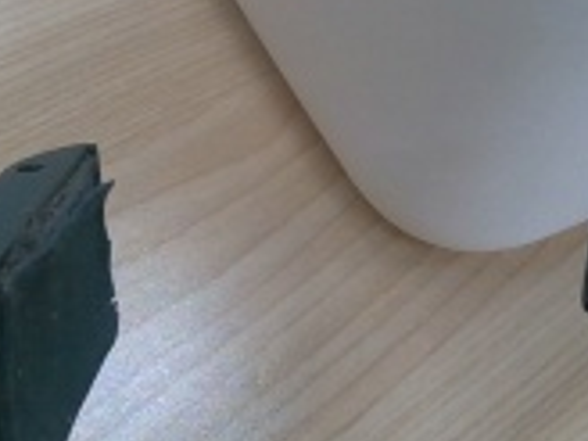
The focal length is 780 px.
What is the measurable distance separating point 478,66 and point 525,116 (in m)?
0.013

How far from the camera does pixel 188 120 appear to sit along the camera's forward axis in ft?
0.653

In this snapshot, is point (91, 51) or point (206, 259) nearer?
point (206, 259)

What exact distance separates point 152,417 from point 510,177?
88mm

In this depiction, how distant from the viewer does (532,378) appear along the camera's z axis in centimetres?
18.2

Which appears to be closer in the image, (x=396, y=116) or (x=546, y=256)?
(x=396, y=116)

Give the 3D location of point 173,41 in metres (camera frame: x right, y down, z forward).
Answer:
(-0.032, -0.049, 0.211)

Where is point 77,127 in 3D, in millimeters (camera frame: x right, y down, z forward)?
(-53, -23, 192)

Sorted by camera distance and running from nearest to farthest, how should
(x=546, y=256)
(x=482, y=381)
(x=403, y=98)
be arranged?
(x=403, y=98)
(x=482, y=381)
(x=546, y=256)

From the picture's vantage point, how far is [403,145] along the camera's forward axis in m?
0.162

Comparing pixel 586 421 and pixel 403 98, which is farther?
pixel 586 421

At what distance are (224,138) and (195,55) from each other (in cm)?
2.8

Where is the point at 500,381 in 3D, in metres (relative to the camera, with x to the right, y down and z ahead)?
(0.048, 0.037, 0.180)

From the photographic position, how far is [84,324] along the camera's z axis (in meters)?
0.099

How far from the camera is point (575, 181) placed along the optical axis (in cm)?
15.7

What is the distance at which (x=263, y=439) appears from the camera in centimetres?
16.3

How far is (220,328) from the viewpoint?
0.174m

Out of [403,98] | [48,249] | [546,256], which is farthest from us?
[546,256]

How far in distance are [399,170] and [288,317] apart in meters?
0.042

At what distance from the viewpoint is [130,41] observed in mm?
208

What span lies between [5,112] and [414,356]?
0.114 meters

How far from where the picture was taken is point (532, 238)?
0.584 feet
